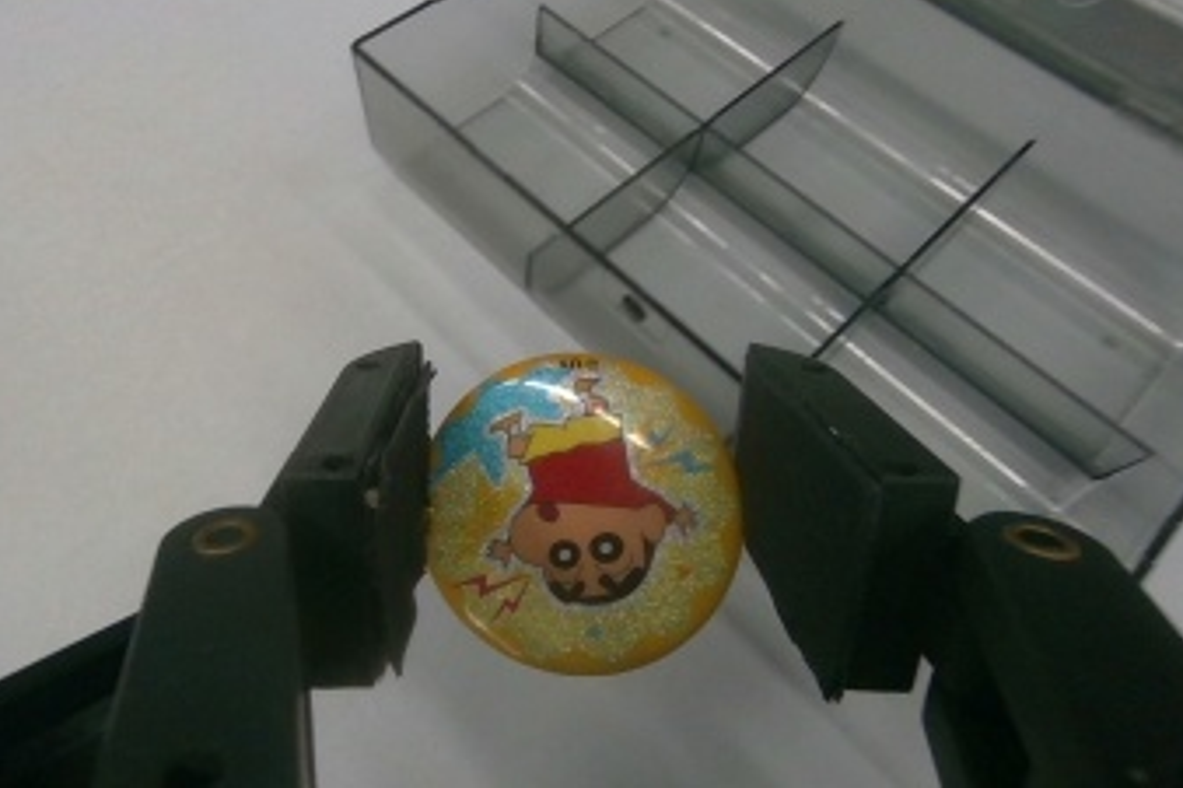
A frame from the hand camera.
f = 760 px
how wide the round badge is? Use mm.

35 millimeters

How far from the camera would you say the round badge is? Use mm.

84 millimeters

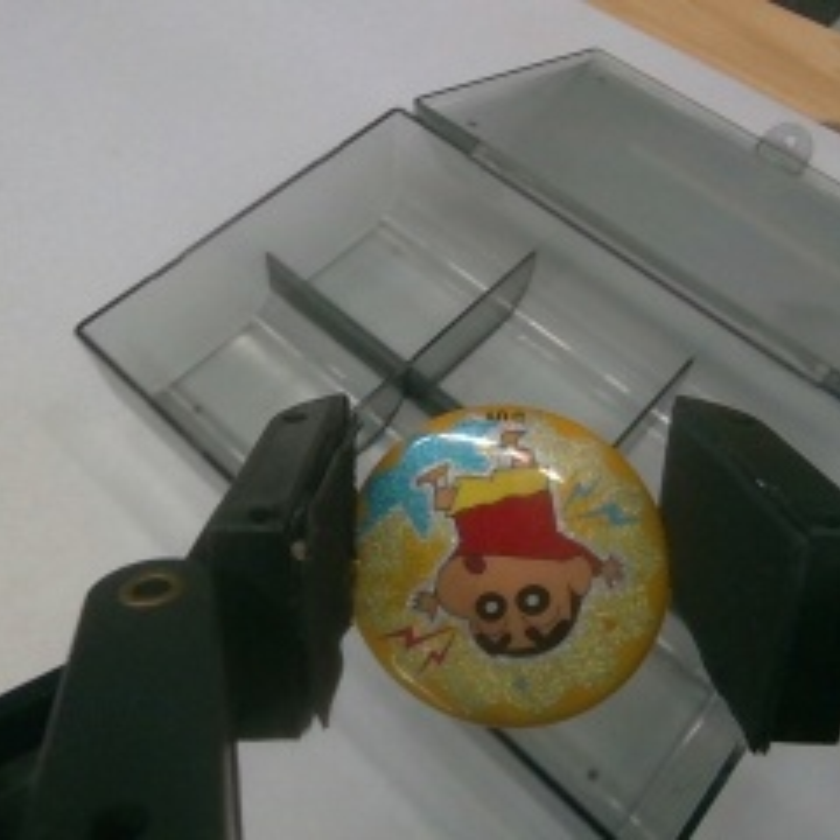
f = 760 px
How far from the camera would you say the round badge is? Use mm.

84 millimeters

